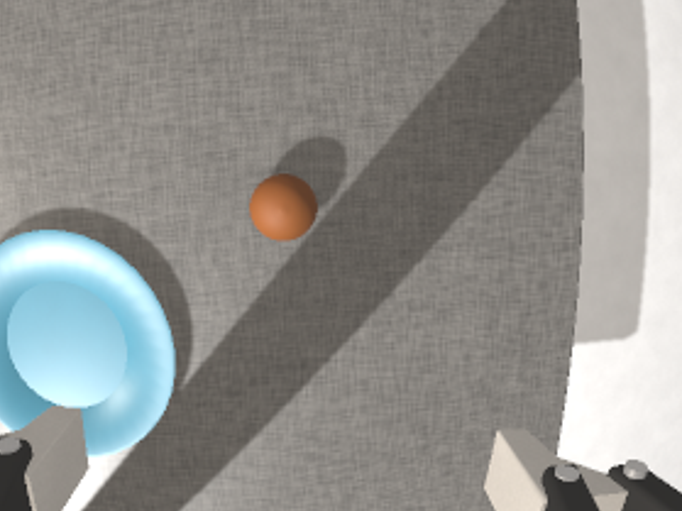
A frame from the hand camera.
Query: What's the spatial distance between the plate near (67, 338) and the ball near (282, 206)?
Result: about 17.9 cm
Query: What's the range from the camera to the plate near (67, 338)?
Result: about 33.5 cm
Query: Work out how far the spot at pixel (541, 81) is from the spot at pixel (196, 240).
Result: about 25.1 cm
Query: Could you work out the distance between the spot at pixel (590, 167) and the spot at pixel (20, 282)?
Result: about 98.5 cm
Query: Is the ball near (282, 206) set back farther from the camera than the spot at pixel (590, 167)? Return a boolean.
Result: false
Query: Depth of the spot at pixel (541, 81) from the viewer?
Result: about 33.7 cm
